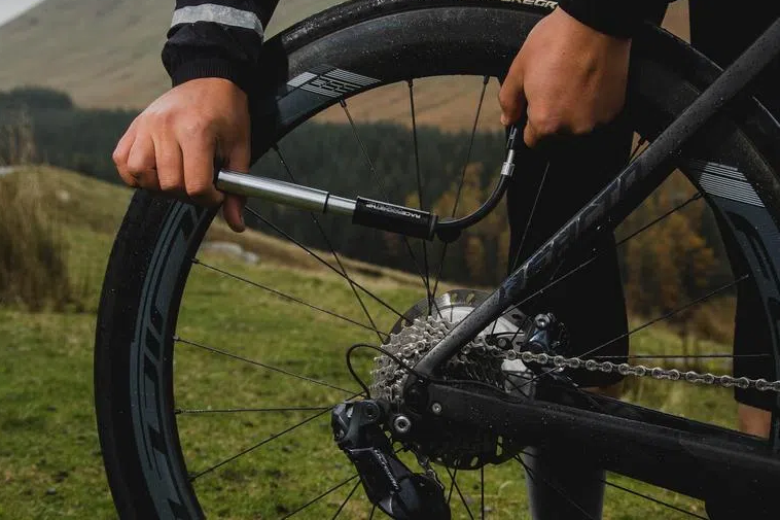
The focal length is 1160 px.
Query: distance camera the surface at (574, 169)
In m, please. Roughly is fine. Answer in a sentence.
Result: It's 1.14 meters away.
Query: From the camera's viewpoint, is the bicycle spoke @ (419, 187) closer in than the jacket cuff @ (602, 7)?
Result: no
Query: Next, the distance between the bicycle spoke @ (419, 187) and the jacket cuff @ (602, 7). In m, please. Roughly is fine. Tell me briefly.
Result: Approximately 0.24 meters.
Query: From where this photo was taken, how far away is the surface at (485, 369), in m? Roughly is fine. Tell me briefly.
Result: Approximately 1.04 meters.
Query: Checking: how far is the surface at (548, 420) from my camera right now, in m? Roughly is fine. Tell me briefly.
Result: Estimated at 0.98 meters.
Query: In this picture, how far from the camera is the surface at (693, 94), in m? Roughly is fine. Tell me briefly.
Result: Roughly 0.96 meters from the viewpoint.
